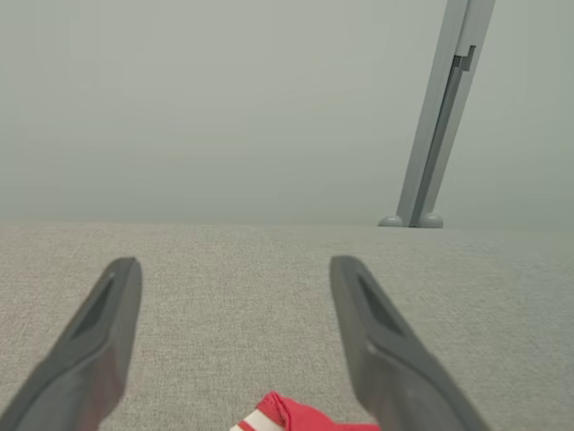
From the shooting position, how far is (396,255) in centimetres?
41.2

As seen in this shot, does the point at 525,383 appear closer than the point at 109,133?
Yes

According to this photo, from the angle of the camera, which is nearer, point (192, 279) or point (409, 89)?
point (192, 279)

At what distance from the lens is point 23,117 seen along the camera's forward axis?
63.9 cm

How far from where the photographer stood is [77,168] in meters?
0.682

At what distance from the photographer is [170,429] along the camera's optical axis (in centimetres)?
22.5

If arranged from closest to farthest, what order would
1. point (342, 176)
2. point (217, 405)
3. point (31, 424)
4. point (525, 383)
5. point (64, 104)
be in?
point (31, 424), point (217, 405), point (525, 383), point (64, 104), point (342, 176)

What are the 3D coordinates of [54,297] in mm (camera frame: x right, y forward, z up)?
(-160, 312, -57)

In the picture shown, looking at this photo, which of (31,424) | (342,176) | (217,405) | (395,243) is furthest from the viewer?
(342,176)

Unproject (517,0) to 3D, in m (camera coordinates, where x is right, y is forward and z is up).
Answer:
(0.315, 0.682, 0.294)

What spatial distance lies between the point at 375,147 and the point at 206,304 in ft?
1.614

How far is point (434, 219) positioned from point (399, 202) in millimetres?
71

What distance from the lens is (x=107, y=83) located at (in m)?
0.639

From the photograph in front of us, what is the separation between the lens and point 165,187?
71.8 centimetres

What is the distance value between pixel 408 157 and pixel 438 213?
0.123 m

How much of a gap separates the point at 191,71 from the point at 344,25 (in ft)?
0.706

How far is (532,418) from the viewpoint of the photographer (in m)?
0.257

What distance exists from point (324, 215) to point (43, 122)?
44.1cm

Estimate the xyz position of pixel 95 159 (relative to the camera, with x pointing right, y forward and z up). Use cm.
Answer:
(-28.2, 68.1, 8.3)

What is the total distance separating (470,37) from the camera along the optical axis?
69.7cm

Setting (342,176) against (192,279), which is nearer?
(192,279)

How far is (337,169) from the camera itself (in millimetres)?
748

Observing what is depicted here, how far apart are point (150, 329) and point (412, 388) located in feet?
0.809
